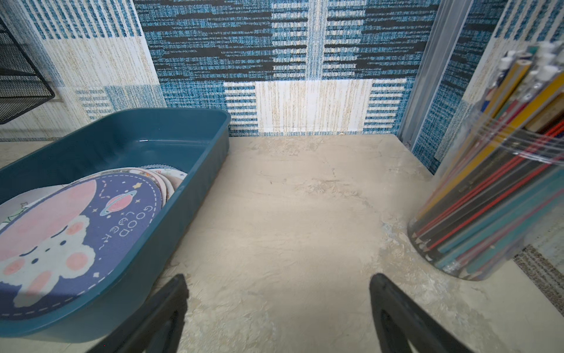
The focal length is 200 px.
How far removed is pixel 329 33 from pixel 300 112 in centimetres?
15.3

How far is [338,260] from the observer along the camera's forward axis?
0.761ft

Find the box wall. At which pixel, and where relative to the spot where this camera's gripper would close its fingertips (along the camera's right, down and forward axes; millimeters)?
(198, 171), offset (-99, -55, 147)

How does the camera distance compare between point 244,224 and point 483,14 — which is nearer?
point 244,224

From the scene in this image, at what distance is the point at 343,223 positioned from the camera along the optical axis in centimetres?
27.4

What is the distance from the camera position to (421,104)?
1.430ft

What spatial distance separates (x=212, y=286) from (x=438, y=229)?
0.245 metres

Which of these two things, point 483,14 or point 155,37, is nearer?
point 483,14

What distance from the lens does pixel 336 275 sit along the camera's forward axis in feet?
0.715

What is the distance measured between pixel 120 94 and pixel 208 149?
0.351 m

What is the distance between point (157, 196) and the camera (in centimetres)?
25.8

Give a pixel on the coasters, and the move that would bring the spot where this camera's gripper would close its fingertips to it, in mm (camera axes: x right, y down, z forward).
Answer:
(76,229), offset (-227, 6, 127)

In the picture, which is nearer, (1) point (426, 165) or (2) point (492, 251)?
(2) point (492, 251)

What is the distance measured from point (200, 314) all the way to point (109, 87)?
1.662 feet

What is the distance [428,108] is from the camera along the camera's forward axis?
427 millimetres

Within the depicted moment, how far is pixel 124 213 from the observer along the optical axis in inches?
9.30

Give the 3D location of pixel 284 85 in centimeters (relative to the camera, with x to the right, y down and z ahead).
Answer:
(1.3, -18.6, 43.9)

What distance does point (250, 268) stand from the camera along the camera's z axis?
22.4 cm

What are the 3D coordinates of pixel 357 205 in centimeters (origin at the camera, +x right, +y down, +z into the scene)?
(12.1, 4.3, 30.1)
